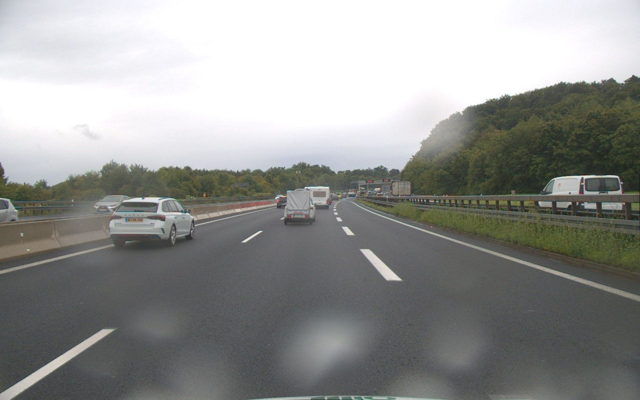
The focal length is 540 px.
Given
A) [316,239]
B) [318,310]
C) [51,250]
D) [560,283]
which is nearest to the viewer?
[318,310]

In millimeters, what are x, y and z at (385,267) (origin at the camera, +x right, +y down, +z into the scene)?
(1343, 1485, 11897)

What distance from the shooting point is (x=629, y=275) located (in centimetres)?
1113

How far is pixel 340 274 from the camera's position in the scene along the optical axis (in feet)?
35.2

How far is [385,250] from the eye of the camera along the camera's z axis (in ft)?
51.4

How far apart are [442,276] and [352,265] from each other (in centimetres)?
245

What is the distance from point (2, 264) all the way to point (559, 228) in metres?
13.9

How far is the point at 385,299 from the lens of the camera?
8139 millimetres

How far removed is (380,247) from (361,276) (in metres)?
6.17

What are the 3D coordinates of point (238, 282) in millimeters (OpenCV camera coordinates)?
(-1554, 1466, 9654)

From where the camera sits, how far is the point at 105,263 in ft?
39.7

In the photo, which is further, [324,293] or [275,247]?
[275,247]

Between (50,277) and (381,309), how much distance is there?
660 cm

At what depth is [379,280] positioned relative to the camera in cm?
1013

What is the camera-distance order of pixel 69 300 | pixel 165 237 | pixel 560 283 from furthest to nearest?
pixel 165 237 > pixel 560 283 > pixel 69 300

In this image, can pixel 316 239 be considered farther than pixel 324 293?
Yes

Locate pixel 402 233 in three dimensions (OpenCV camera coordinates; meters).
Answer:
(3.29, 1.49, 23.01)

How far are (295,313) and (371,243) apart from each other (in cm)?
1111

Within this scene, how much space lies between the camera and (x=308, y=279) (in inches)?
399

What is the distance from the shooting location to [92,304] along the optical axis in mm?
7789

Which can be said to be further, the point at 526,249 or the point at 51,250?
the point at 526,249

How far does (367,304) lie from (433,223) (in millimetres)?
22614

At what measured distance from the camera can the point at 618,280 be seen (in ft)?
33.2
